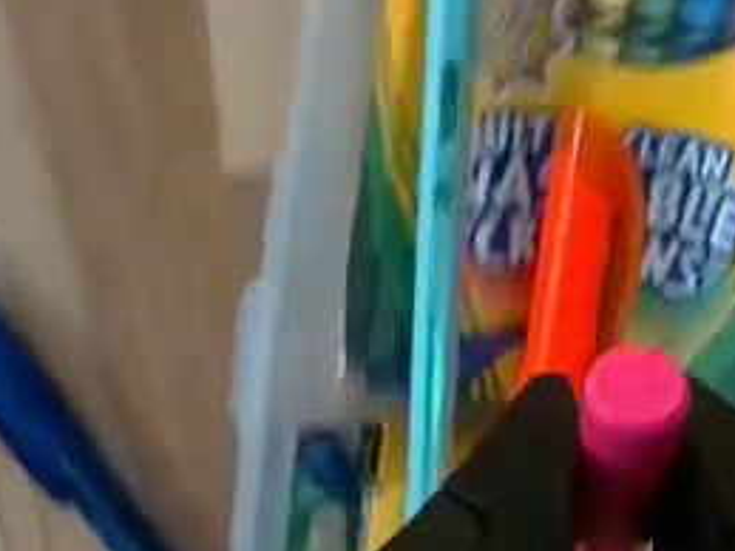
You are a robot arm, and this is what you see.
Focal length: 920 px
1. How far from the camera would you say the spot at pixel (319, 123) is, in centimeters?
17
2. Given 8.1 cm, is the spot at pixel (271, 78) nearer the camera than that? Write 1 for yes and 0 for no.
0
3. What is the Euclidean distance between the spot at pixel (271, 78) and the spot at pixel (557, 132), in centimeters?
6
